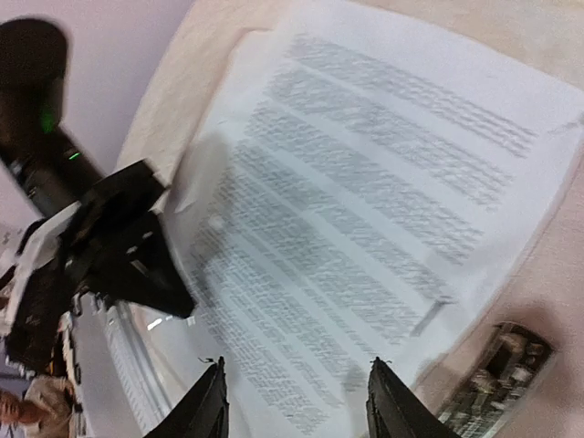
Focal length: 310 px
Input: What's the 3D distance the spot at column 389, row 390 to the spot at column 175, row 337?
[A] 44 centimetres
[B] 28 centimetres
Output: B
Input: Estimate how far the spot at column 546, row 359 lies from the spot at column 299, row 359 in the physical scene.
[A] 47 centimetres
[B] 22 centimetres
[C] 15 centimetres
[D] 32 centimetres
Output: C
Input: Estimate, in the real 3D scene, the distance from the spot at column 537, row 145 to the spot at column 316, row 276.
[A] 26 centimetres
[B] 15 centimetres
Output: B
